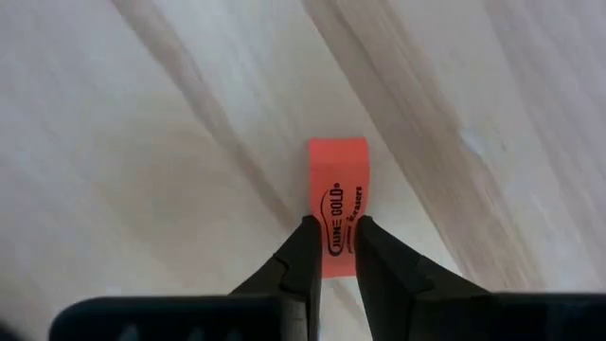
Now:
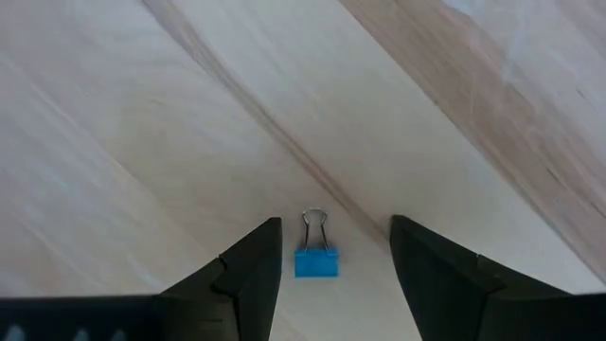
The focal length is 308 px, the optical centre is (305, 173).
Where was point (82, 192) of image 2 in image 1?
[66, 247]
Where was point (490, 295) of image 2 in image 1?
on the gripper
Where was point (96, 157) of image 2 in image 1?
[85, 218]
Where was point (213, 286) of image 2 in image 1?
on the gripper
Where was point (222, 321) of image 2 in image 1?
on the gripper
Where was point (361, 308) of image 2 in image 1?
out of view
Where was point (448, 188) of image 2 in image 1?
hidden
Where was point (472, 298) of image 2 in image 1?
on the gripper
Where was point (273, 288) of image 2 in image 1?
on the gripper
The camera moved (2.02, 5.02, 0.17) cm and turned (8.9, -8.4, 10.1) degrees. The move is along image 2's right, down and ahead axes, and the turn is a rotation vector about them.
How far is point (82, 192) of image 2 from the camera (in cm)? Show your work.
Match in image 1: (66, 247)
Lens distortion: small
Corrected for the turn = (66, 247) rotated by (-8.9, 8.4, -10.1) degrees = (140, 327)
Disparity in y = 327 - 192 = 135 px
Pixels from centre = 327 - 173 = 154 px
Depth = (focal length * move down - pixels from centre * move ahead) / disparity = (308 * 5.02 - 154 * 0.17) / 135 = (1546.16 - 26.18) / 135 = 1519.98 / 135 = 11.3 cm
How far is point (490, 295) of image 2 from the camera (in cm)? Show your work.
Match in image 1: it moves with the camera, so can't triangulate
Depth ≈ 5.6 cm
